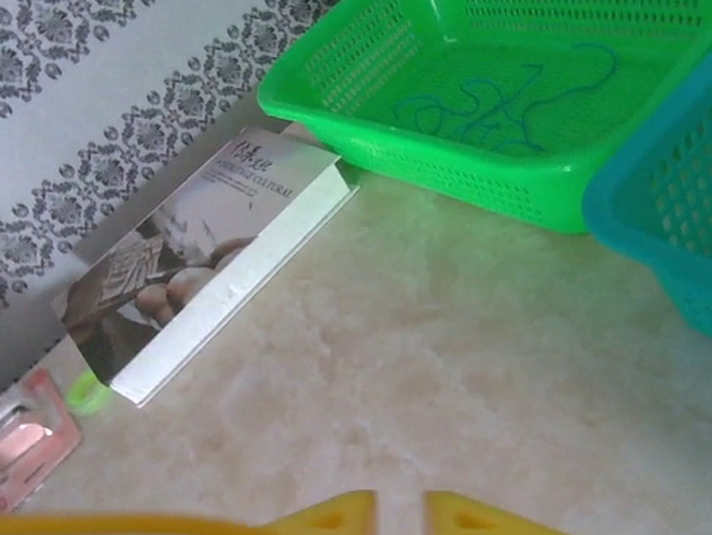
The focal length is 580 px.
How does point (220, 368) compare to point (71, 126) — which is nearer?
point (220, 368)

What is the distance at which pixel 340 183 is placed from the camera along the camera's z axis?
526mm

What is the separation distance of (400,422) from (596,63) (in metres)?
0.355

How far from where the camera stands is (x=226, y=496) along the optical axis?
1.258ft

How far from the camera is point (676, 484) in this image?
264 millimetres

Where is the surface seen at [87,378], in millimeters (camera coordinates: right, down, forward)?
(-237, 99, 521)

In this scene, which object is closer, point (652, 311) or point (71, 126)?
point (652, 311)

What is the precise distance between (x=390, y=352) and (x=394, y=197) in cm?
16.3

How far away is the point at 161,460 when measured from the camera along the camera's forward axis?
43.0cm

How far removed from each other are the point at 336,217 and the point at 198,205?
14.1 cm

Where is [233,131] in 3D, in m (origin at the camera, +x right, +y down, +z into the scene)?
(-0.147, -0.164, 0.719)

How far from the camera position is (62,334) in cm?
67.0

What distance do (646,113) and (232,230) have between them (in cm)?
34.3

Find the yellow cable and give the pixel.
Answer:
(150, 525)

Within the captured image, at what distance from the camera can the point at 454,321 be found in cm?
39.1

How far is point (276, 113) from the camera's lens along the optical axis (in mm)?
499

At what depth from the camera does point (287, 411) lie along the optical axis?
407mm

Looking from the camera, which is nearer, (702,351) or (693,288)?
(693,288)
